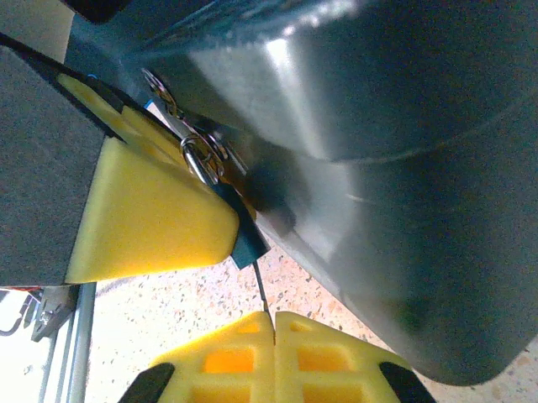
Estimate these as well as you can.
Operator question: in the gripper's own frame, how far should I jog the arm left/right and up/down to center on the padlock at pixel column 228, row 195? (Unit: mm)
14 left / 32 up
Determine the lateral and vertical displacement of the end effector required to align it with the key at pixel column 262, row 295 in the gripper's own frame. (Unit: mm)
5 left / 42 down
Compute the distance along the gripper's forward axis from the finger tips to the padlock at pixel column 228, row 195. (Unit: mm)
20
